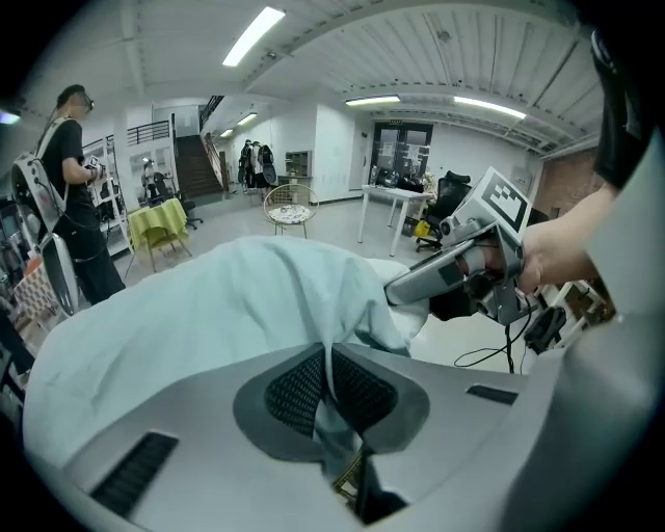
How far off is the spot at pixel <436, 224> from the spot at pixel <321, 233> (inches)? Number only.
62.7
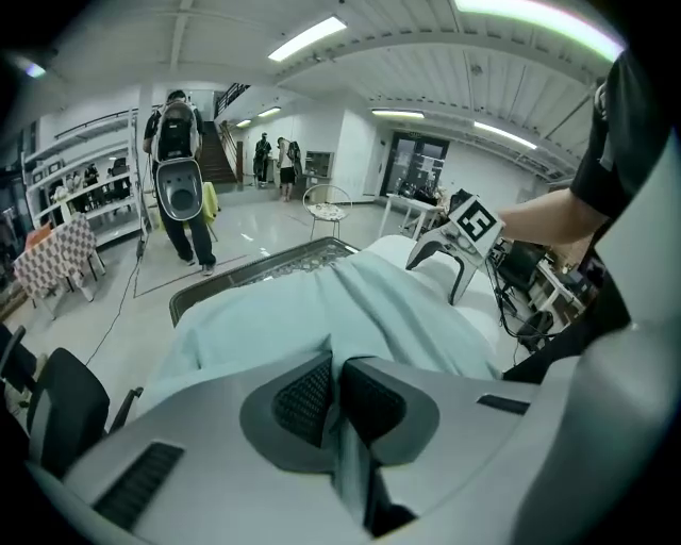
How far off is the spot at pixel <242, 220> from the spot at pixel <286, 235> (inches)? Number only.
38.2
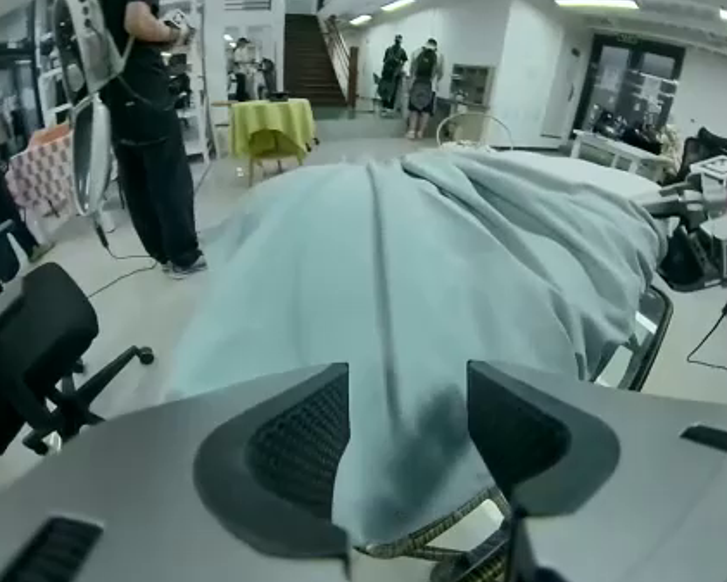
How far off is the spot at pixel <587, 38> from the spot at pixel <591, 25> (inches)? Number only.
14.9
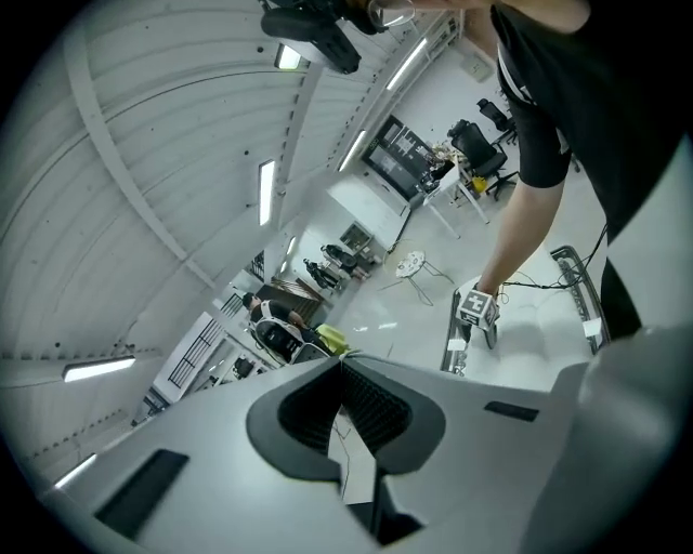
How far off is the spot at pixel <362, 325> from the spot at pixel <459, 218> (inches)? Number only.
103.6
